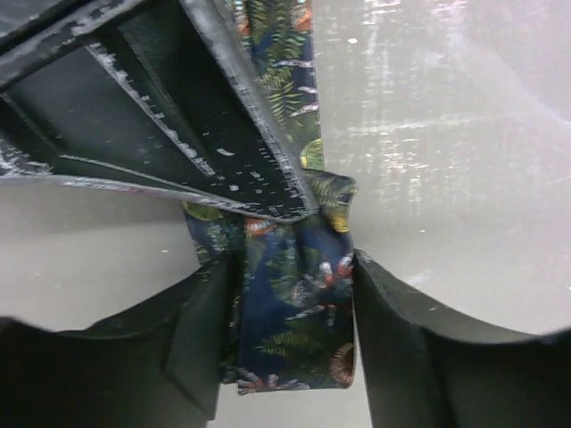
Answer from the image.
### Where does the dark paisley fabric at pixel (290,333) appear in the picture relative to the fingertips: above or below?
below

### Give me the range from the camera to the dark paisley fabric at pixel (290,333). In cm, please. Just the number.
11.4

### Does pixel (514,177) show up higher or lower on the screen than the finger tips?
higher

